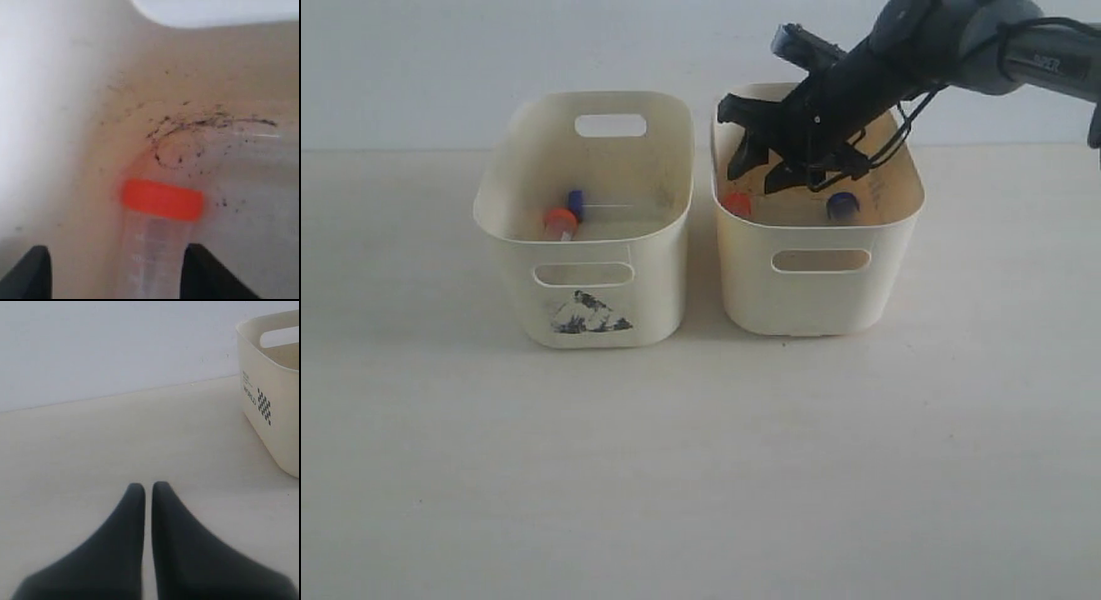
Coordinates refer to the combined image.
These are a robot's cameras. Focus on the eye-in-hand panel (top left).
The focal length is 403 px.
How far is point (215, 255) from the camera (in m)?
0.165
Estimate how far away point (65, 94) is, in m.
0.129
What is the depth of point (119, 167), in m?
0.173
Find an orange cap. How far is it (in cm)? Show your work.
Location: (160, 199)
Endpoints: (121, 190), (203, 208)
Size in pixels = sqrt((203 - 121)**2 + (208 - 190)**2) = 84 px
Actual size ~ 3.6 cm
Depth = focal length * actual size / size in pixels = 403 * 3.6 / 84 = 17.3 cm
